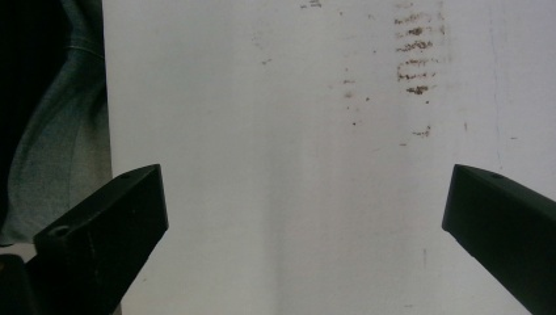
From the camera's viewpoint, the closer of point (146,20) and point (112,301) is point (112,301).
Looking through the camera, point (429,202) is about 0.22 m away.
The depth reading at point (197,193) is 0.21 m.
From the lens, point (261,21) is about 0.21 m away.
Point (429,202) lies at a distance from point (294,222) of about 0.10 m.
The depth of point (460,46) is 0.21 m.
